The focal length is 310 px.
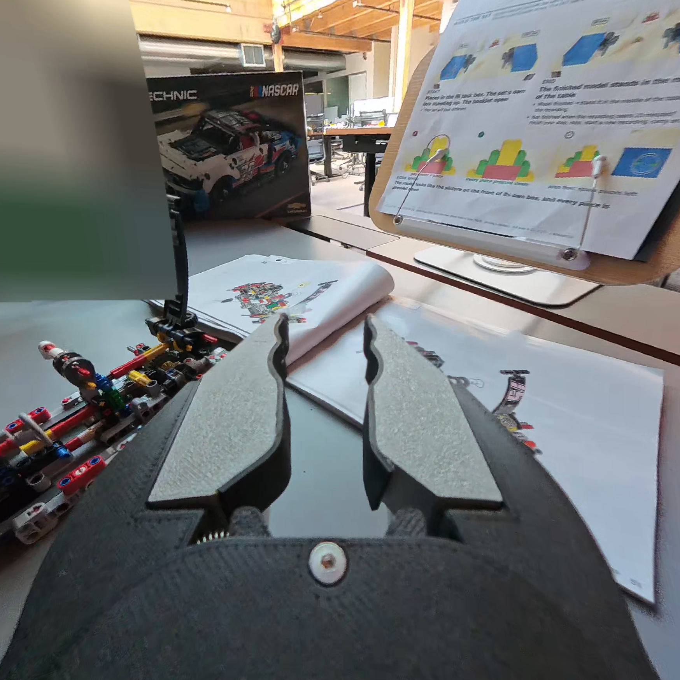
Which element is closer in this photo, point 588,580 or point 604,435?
point 588,580

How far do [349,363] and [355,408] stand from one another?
5.2 centimetres

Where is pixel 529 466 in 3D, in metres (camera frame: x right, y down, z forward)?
(0.042, 0.028, 0.071)

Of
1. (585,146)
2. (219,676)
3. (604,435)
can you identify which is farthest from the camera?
(585,146)

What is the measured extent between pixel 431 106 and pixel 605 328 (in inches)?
13.01

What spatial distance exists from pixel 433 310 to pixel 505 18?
12.99 inches

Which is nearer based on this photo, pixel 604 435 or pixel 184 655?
pixel 184 655

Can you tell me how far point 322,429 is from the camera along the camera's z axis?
0.225 meters

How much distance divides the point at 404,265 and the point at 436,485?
17.82 inches

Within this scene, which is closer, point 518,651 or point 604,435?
point 518,651

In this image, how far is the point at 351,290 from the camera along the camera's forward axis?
343 millimetres

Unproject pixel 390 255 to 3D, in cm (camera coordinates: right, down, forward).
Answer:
(8.2, -13.9, 52.4)

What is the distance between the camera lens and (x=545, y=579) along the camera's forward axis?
5.2cm

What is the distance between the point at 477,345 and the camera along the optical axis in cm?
30.1

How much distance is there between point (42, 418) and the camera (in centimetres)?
21.6

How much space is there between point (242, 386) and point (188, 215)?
0.776 m

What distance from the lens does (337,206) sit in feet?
12.254

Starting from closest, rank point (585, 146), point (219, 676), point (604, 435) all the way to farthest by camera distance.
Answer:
1. point (219, 676)
2. point (604, 435)
3. point (585, 146)

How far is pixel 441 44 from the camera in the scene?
0.403 meters

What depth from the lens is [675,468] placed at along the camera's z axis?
199 millimetres

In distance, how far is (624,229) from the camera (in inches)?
11.26

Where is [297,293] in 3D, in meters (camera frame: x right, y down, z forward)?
(-0.049, -0.053, 0.358)

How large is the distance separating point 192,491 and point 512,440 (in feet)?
0.242
